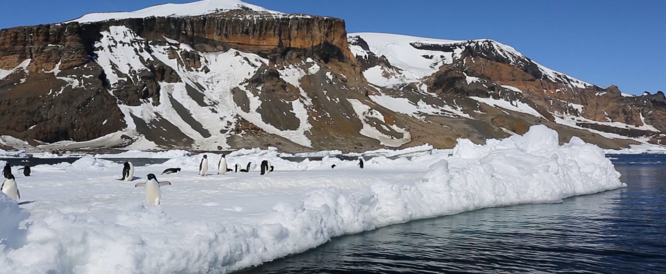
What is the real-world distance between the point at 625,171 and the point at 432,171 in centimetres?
3404

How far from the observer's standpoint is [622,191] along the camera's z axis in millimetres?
26309

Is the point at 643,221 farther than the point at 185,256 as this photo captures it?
Yes

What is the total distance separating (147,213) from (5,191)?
7019 mm

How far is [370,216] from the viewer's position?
50.8 feet

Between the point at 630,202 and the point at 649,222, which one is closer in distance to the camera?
the point at 649,222

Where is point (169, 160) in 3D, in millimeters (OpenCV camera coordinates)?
(-11555, 1689, 38662)

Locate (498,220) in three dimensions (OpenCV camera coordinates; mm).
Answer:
(5084, 2550, 16936)

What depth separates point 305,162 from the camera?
3644 centimetres

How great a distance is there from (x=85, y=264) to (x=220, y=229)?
255 cm

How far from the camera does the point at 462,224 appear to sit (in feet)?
52.9

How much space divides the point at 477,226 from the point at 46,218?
11141 millimetres

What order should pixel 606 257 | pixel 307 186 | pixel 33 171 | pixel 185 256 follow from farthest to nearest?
pixel 33 171 → pixel 307 186 → pixel 606 257 → pixel 185 256

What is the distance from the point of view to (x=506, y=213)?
18479 millimetres

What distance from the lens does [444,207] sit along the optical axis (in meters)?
18.1

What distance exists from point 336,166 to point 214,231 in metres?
24.4

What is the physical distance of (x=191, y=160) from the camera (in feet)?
123

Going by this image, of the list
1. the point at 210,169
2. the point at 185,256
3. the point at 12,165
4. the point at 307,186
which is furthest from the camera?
the point at 12,165

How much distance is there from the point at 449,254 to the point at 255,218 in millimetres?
4317

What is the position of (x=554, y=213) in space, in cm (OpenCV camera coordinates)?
(742, 256, 1846)

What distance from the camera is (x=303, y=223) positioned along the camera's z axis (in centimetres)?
1246

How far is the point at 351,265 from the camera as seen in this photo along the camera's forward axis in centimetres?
1088

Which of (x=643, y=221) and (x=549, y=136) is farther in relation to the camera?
(x=549, y=136)
